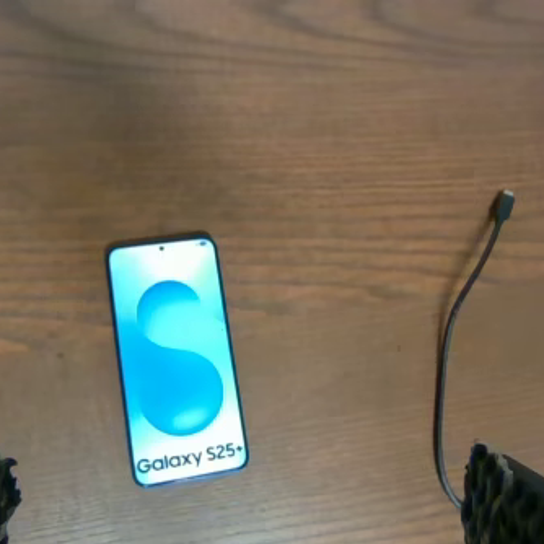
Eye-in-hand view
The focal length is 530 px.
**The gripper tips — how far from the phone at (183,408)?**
About 0.255 m straight-line.

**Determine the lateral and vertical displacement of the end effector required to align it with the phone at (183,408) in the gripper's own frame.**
Move 0.039 m to the left and 0.146 m down.

